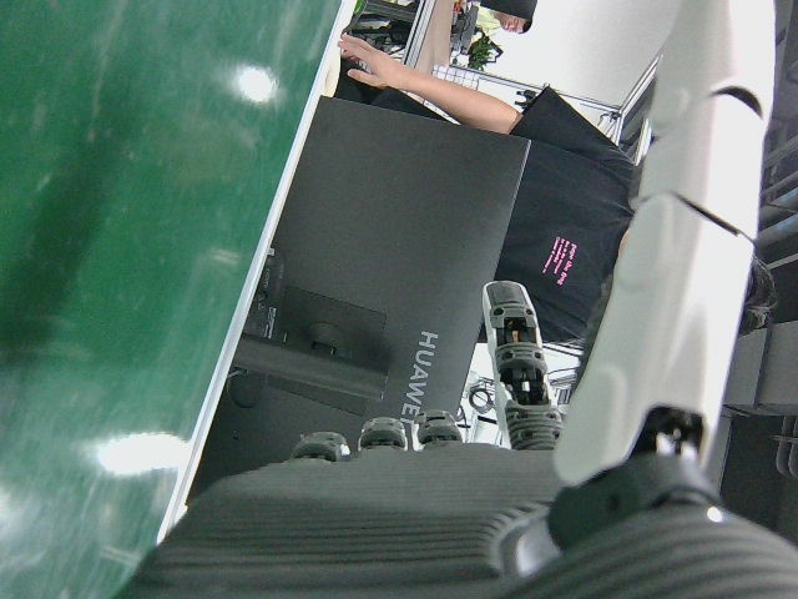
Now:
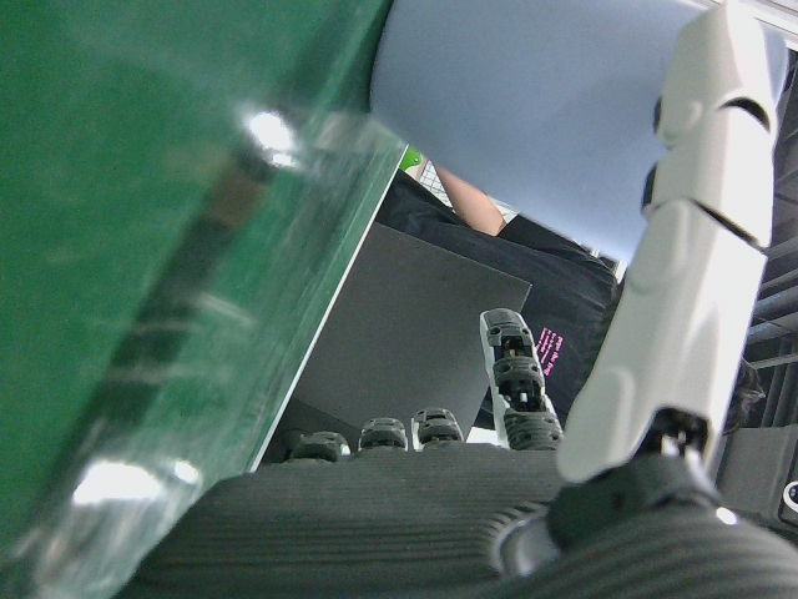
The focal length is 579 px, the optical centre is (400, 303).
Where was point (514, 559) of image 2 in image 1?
moved
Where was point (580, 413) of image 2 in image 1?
on the gripper
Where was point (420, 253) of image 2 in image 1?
[414, 127]
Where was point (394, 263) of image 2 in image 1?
[390, 142]
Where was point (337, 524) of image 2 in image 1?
on the gripper
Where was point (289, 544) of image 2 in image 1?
on the gripper
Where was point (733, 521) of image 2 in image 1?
on the gripper
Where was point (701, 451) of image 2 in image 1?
on the gripper
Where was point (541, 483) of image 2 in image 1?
on the gripper
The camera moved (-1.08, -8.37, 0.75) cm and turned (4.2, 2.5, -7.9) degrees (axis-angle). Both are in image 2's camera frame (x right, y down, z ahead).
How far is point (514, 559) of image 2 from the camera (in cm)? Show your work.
In image 1: it moved, so can't triangulate
Depth ≈ 7.2 cm
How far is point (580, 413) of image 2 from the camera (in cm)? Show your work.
In image 1: it moves with the camera, so can't triangulate
Depth ≈ 7.7 cm
